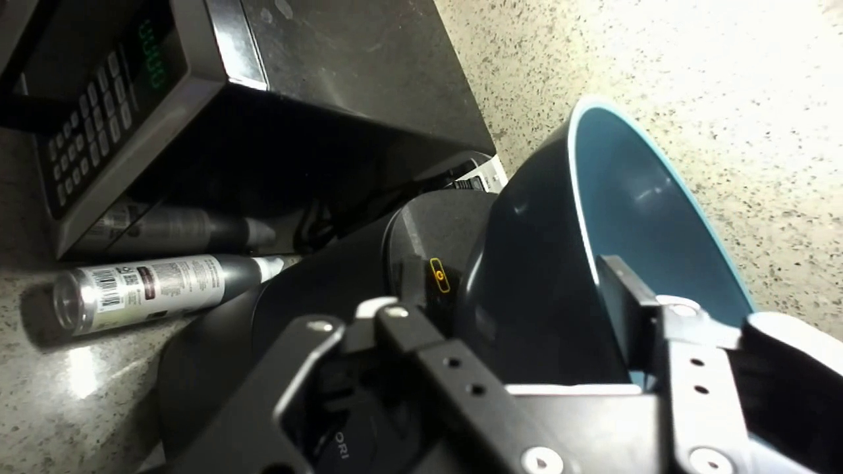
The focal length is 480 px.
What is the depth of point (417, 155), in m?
0.459
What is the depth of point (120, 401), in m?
0.401
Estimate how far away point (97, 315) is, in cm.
37.2
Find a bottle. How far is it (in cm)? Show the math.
Position in the image: (159, 289)
Edge pixels: (167, 259), (179, 313)
Apparent size = sqrt((179 - 167)**2 + (313 - 259)**2) = 55 px
Actual size ~ 4.9 cm
Distance from the camera = focal length * actual size / apparent size = 480 * 4.9 / 55 = 42.8 cm
